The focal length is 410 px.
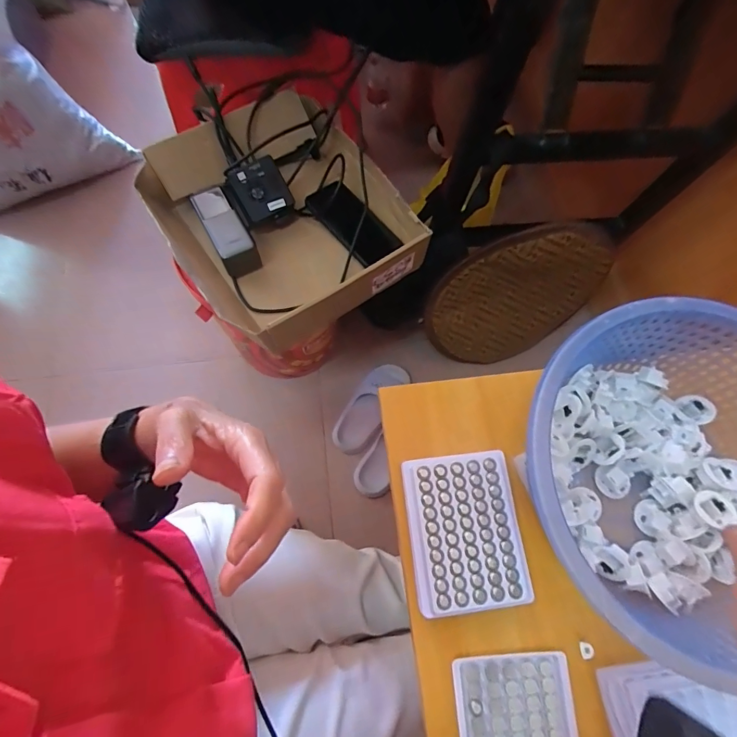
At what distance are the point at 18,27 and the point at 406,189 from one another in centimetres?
101.6

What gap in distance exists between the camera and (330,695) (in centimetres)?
46.0

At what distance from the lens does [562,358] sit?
0.323 metres

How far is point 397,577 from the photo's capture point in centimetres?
55.1

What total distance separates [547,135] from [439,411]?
0.396m

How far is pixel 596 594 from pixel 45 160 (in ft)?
3.975

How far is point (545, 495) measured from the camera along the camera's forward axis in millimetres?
306

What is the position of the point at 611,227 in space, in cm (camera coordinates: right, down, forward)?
(43.2, -25.2, 72.3)

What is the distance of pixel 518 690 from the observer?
0.334 meters

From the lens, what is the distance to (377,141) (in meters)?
1.218

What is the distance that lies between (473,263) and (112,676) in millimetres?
680

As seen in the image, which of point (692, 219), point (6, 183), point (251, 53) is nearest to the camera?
point (251, 53)

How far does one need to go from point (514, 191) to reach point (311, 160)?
1.692ft

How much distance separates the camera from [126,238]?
40.44 inches

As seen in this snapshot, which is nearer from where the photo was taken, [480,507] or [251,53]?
[480,507]

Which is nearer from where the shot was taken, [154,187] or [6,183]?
[154,187]

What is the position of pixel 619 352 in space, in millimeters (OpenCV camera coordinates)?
(246, -16, 397)

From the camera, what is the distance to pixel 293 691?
450mm

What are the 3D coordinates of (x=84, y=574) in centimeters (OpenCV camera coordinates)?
(-17.9, 13.0, 25.5)

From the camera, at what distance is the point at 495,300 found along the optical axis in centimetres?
82.6

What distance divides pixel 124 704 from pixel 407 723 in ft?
1.141

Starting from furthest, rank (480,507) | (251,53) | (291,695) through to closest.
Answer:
1. (251,53)
2. (291,695)
3. (480,507)

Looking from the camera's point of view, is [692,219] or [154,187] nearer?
[154,187]
